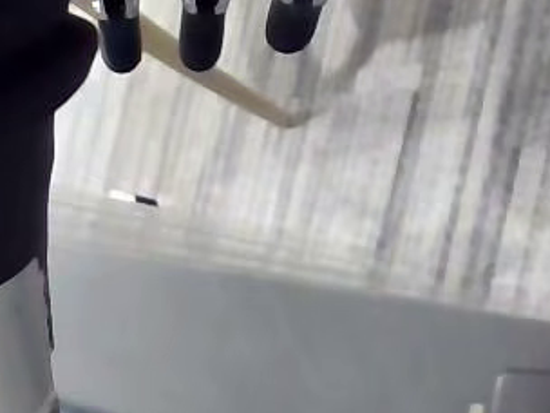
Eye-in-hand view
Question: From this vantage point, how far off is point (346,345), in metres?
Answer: 0.257 metres

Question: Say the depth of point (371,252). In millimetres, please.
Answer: 538 millimetres

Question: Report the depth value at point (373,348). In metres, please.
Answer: 0.269 metres

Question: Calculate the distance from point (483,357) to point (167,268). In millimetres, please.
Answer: 205 millimetres

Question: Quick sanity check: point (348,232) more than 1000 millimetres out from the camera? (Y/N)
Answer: N

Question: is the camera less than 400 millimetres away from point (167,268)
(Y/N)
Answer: Y

